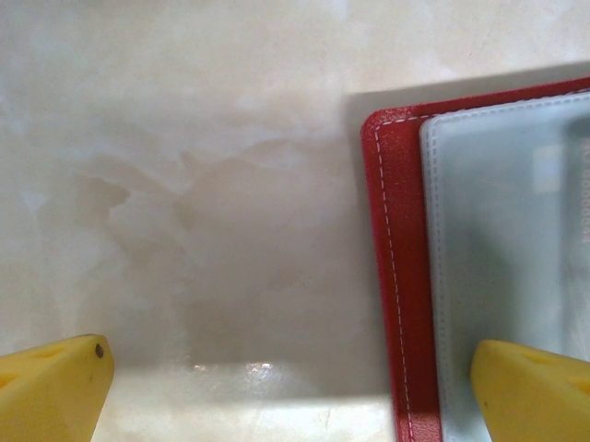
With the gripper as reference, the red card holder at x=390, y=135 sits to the right.
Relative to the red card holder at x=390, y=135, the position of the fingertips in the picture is lower.
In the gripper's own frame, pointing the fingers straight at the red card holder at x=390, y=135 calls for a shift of 2cm to the right and 5cm up.
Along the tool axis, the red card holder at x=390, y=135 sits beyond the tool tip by 2cm.
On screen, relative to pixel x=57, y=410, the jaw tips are higher.
